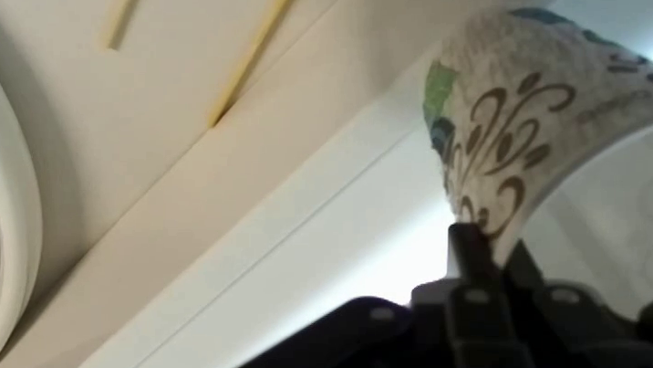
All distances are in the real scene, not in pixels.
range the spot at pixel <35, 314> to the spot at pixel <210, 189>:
17.1cm
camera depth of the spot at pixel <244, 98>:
35.0cm
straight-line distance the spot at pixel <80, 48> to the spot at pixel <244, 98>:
8.1cm
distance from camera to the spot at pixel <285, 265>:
29.5cm
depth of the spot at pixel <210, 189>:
32.3cm
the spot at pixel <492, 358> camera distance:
9.9cm
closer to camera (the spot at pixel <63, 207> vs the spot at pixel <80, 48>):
the spot at pixel <80, 48>
